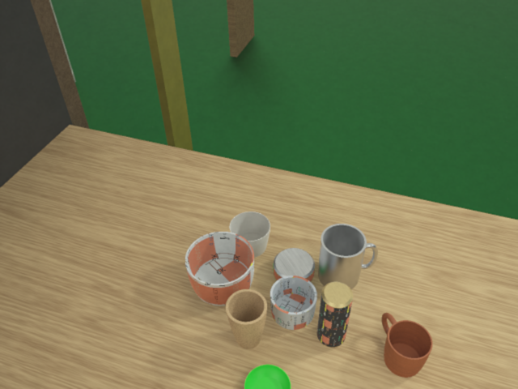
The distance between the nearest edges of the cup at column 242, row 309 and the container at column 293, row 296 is 2.8 cm.
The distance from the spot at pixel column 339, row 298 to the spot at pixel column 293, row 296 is 17.6 cm.
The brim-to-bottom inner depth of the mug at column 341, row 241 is 10.5 cm.
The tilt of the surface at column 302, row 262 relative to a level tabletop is 0°.
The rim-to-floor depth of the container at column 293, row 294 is 5.1 cm.
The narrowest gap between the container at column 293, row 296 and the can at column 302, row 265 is 0.6 cm.
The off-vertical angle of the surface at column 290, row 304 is 90°.
